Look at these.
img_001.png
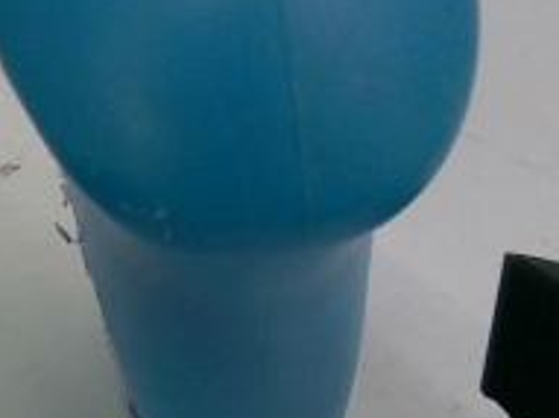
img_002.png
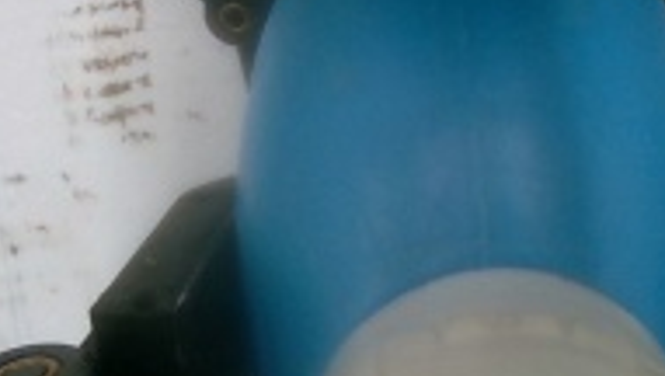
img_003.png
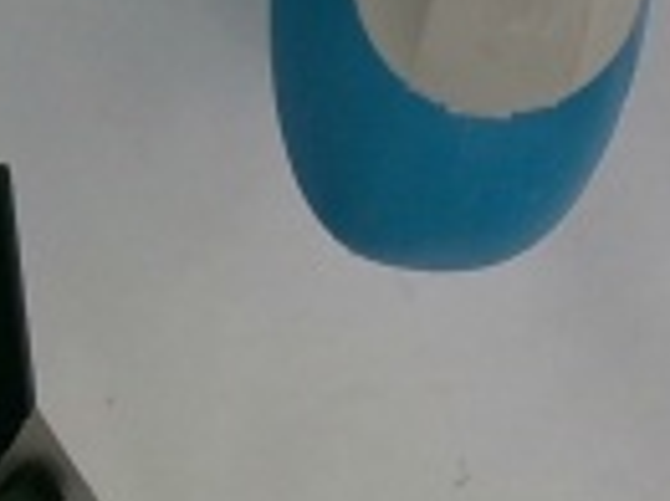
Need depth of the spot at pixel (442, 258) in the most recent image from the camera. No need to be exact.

17 centimetres

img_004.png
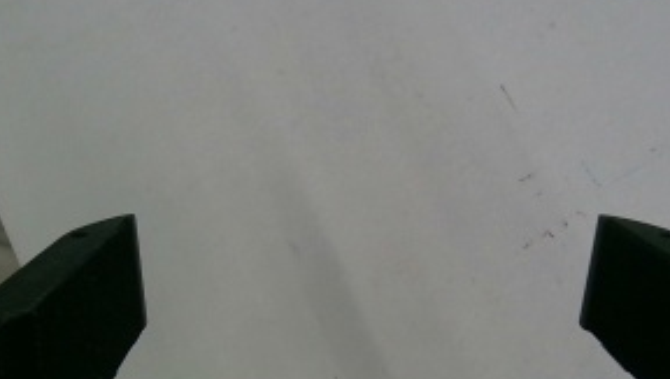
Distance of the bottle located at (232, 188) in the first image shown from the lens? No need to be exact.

6 centimetres

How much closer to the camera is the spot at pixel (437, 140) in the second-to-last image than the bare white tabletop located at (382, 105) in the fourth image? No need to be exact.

10 centimetres

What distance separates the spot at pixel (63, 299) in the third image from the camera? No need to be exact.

33 centimetres

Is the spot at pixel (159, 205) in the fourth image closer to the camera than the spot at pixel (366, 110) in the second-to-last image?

Nope

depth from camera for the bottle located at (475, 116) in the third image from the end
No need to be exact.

7 centimetres

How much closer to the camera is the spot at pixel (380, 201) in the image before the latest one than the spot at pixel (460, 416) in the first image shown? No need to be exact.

4 centimetres

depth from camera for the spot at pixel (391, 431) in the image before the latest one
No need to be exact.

35 centimetres

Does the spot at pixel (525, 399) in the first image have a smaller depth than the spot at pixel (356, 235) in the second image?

Nope

